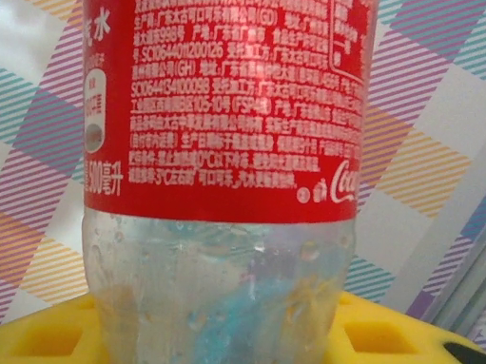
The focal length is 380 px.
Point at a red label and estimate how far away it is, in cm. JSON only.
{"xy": [227, 43], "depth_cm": 4.9}
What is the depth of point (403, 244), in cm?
48.2
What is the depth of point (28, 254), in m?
0.506
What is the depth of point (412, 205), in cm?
47.3
